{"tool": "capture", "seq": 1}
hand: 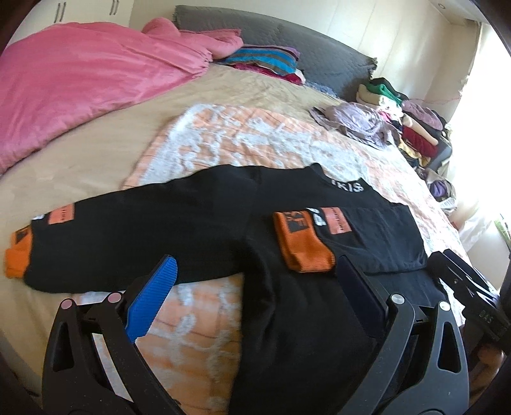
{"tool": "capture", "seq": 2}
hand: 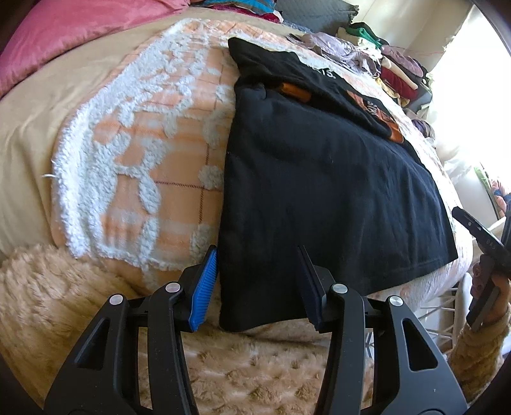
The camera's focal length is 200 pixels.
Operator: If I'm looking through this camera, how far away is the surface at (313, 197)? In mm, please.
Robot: Somewhere near 141 millimetres.
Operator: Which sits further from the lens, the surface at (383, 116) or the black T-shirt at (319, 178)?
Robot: The surface at (383, 116), it's more distant.
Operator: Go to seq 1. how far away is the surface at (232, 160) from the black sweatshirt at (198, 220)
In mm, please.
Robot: Close to 145 millimetres.
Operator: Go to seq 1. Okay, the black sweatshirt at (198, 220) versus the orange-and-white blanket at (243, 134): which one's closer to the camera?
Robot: The nearer one is the black sweatshirt.
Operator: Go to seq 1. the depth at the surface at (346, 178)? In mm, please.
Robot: It's about 411 millimetres away.
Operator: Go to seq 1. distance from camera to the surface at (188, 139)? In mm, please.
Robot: 342 millimetres.
